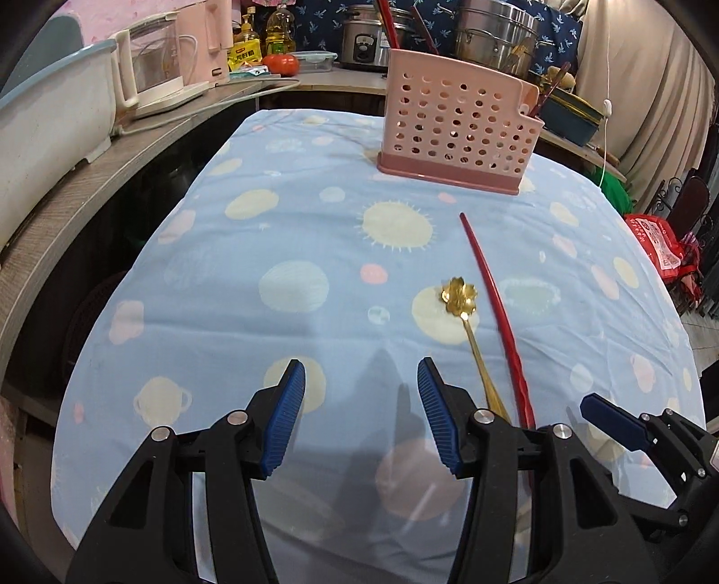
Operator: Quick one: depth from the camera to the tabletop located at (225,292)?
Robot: about 180 millimeters
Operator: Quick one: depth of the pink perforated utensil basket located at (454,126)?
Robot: about 243 millimeters
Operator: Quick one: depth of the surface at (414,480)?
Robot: about 116 millimeters
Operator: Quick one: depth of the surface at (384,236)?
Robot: about 226 millimeters
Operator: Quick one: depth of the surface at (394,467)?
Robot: about 120 millimeters
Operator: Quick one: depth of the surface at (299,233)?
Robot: about 221 millimeters
